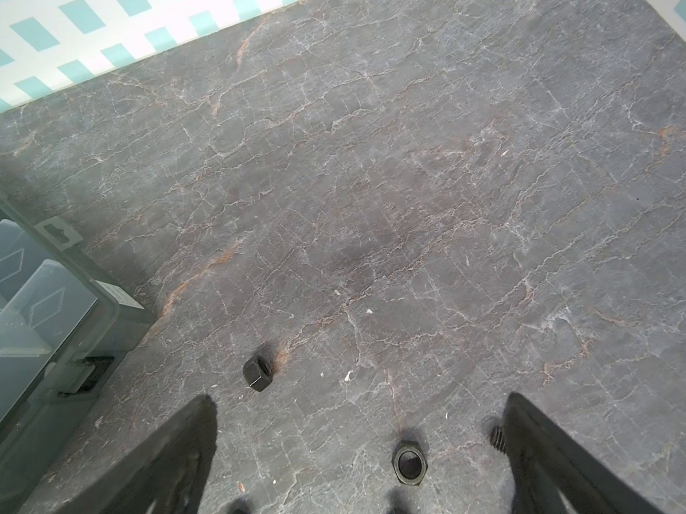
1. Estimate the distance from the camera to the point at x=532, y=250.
approximately 22.4 cm
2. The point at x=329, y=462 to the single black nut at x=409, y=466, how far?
approximately 5.5 cm
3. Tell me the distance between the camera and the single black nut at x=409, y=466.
approximately 19.4 cm
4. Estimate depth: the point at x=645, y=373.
approximately 18.9 cm
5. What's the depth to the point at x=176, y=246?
approximately 28.5 cm
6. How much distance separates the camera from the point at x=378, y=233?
approximately 25.2 cm
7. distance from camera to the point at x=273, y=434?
approximately 22.3 cm
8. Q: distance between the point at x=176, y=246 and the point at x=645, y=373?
approximately 37.6 cm
